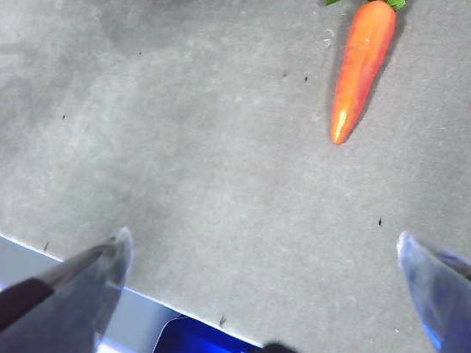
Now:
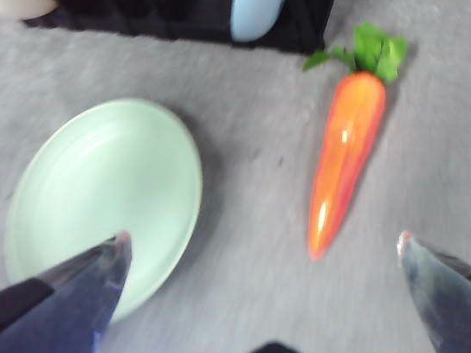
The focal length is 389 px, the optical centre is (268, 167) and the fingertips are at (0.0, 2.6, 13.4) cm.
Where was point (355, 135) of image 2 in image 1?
[371, 47]
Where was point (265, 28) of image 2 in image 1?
out of view
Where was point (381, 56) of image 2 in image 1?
out of view
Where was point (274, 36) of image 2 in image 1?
out of view
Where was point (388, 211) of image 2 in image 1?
[396, 111]
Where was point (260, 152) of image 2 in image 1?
[288, 72]
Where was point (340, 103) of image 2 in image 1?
[358, 23]
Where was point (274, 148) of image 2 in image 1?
[301, 69]
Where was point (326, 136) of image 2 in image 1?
[346, 50]
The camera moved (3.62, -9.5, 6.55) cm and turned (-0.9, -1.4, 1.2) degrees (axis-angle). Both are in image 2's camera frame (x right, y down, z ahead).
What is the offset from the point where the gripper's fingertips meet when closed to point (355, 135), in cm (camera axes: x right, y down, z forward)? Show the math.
Match in image 1: (371, 47)
Lens distortion: small
With the camera's turn undone = (371, 47) rotated by (0.9, 1.4, -1.2) degrees = (379, 37)
Disparity in y = 37 - 135 = -98 px
Pixels from centre = 37 - 167 = -130 px
Depth = (focal length * move down - pixels from centre * move ahead) / disparity = (389 * (-9.5) - (-130) * 6.55) / (-98) = (-3695.5 - (-851.5)) / (-98) = -2844 / (-98) = 29.0 cm
Right of the camera = (x - centre x) * depth / focal length = (355 - 268) * 29.0 / 389 = 6.5 cm
Down from the camera = (y - centre y) * depth / focal length = (135 - 167) * 29.0 / 389 = -2.4 cm
From the fingertips = (right, down, depth) - fingertips = (6.5, -2.4, 29.0) - (0.0, 2.6, 13.4) = (6.5, -5.0, 15.6) cm
Between the fingers? no
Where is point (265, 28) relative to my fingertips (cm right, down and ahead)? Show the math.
Match in image 1: out of view, so can't triangulate
Depth by eye ≈ 31.6 cm
Right of the camera = (x - centre x) * depth / focal length = (265 - 268) * 31.6 / 389 = -0.2 cm
Down from the camera = (y - centre y) * depth / focal length = (28 - 167) * 31.6 / 389 = -11.3 cm
From the fingertips = (right, down, depth) - fingertips = (-0.2, -11.3, 31.6) - (0.0, 2.6, 13.4) = (-0.2, -13.9, 18.2) cm
Between the fingers? no
